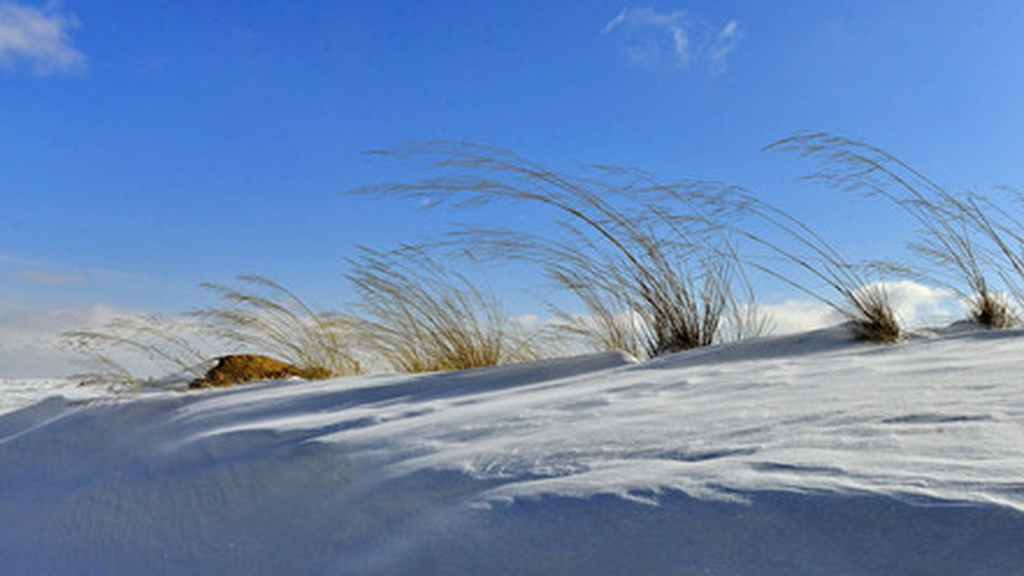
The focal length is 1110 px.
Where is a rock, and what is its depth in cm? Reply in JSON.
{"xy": [251, 372], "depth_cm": 346.1}
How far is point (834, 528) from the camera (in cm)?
127.8
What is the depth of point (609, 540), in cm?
130.9
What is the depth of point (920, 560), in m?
1.244
